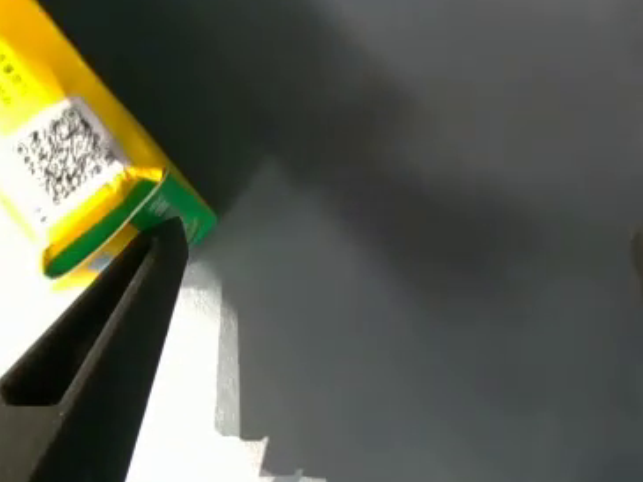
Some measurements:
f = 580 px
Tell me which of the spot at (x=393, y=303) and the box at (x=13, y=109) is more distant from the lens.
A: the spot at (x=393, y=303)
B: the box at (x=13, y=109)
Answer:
A
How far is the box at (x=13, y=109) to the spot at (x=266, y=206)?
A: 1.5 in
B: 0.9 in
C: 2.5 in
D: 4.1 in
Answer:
C
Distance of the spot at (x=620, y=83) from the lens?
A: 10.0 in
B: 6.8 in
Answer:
B
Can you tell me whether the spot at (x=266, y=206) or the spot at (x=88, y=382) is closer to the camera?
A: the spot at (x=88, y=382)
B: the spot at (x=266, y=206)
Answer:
A
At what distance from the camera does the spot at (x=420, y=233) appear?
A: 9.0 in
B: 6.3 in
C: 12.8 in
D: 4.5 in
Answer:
B
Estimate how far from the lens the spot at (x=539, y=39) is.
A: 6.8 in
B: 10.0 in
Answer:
A
